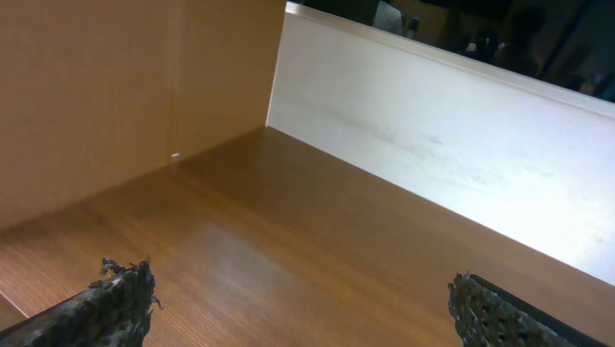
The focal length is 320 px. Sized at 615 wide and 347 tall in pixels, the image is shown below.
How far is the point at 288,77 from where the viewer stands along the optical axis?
1008 millimetres

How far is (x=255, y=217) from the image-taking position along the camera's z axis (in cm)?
67.3

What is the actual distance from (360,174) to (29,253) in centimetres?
76.0

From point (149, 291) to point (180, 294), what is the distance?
1.405 feet

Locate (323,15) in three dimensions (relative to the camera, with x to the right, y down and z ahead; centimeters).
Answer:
(4.7, -44.8, 91.5)

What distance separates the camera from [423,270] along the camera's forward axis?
2.191 feet

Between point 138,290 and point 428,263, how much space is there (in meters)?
0.692

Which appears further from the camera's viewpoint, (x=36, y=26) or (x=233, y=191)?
(x=233, y=191)

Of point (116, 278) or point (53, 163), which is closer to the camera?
point (116, 278)

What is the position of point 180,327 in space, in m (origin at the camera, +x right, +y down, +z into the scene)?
(-0.172, 0.209, 0.436)

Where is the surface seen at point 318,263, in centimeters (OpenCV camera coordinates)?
(2.2, 16.9, 60.7)

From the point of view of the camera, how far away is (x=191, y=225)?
60.4 centimetres

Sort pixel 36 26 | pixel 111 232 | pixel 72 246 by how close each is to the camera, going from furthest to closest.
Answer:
pixel 111 232 → pixel 72 246 → pixel 36 26

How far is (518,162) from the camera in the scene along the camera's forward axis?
0.802 metres

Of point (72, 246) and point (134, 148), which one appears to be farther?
point (134, 148)

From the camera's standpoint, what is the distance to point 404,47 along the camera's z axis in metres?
0.832

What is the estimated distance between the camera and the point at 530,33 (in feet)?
2.641

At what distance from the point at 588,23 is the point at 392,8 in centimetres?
46.5

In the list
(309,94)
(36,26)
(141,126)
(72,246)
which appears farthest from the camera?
(309,94)

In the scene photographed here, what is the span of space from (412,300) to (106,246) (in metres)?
0.531

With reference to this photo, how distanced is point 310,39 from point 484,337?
956 mm

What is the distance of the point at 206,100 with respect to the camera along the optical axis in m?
0.787

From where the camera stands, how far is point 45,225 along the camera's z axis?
0.517 metres
